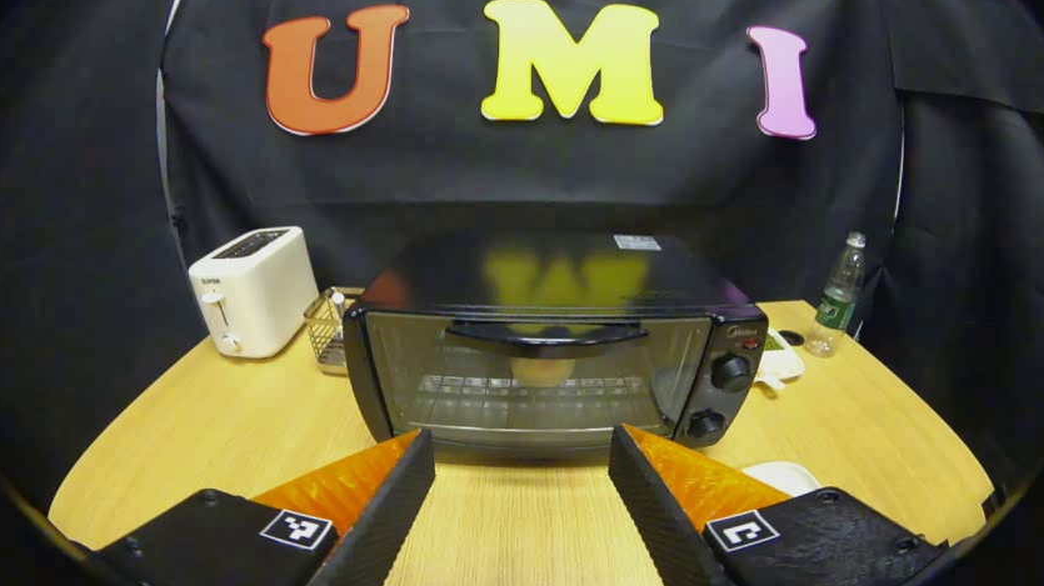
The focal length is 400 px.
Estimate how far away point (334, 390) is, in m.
0.430
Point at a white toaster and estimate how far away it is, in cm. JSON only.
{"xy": [254, 286], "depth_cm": 43.9}
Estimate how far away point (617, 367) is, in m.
0.294
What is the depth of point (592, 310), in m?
0.278
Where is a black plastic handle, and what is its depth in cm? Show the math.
Location: (560, 340)
Edge pixels: (459, 339), (630, 341)
Apparent size = √((630 - 459)² + (341 - 339)²) = 171 px
Real size ≈ 11.3 cm
Depth = focal length · real size / apparent size = 400 · 11.3 / 171 = 26.4 cm
